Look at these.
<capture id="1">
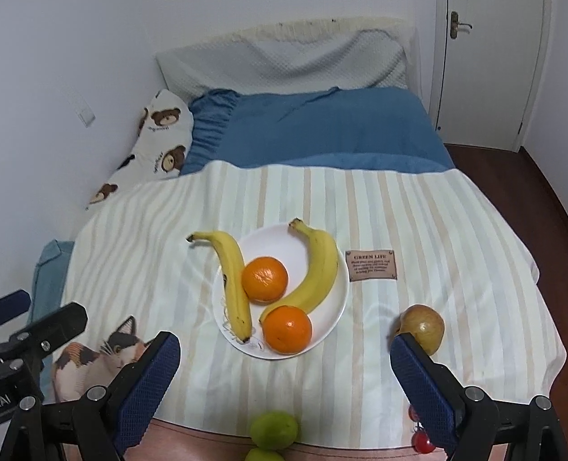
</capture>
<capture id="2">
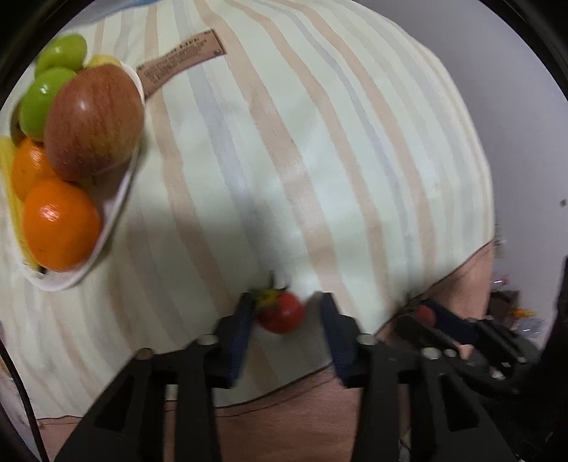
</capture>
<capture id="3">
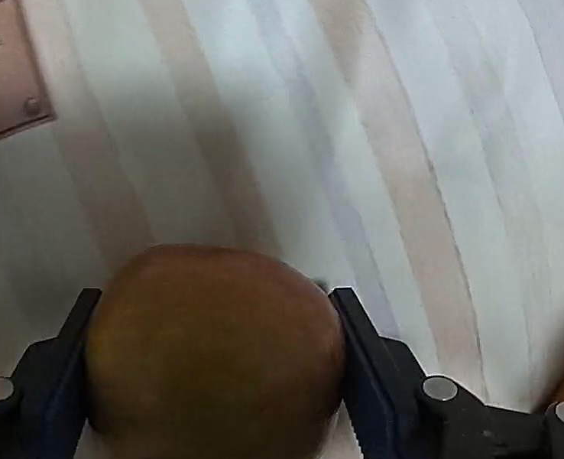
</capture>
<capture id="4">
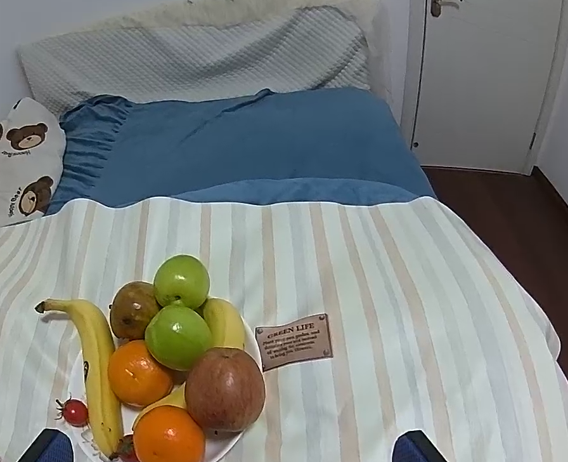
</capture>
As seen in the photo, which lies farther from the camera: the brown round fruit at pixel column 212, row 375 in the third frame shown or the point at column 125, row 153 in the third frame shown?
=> point at column 125, row 153 in the third frame shown
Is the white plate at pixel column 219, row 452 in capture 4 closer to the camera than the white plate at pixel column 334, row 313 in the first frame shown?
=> Yes
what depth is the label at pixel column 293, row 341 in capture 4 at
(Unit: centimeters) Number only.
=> 37.3
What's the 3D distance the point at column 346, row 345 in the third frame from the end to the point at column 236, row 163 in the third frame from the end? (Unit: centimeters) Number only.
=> 9.3
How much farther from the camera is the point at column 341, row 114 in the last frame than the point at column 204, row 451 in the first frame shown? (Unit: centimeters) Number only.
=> 116.6
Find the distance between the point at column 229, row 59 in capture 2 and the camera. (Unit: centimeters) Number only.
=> 9.3
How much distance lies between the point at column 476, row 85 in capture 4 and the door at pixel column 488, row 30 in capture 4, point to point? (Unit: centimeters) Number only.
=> 33.2
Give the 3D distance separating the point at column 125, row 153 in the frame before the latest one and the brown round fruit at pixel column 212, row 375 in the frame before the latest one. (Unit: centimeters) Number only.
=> 6.0
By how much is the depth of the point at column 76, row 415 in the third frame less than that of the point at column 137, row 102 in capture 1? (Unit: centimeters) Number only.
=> 124.7
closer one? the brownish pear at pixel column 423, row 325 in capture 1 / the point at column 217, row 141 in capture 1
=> brownish pear at pixel column 423, row 325 in capture 1
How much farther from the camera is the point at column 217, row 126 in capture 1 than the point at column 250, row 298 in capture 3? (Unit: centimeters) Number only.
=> 129.9
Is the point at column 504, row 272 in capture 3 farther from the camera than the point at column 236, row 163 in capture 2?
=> Yes
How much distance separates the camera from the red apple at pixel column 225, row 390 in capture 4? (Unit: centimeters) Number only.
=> 28.2
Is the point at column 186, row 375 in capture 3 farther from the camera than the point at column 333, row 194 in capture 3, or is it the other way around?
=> point at column 333, row 194 in capture 3
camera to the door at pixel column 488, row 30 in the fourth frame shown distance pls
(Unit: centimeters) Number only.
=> 159.2
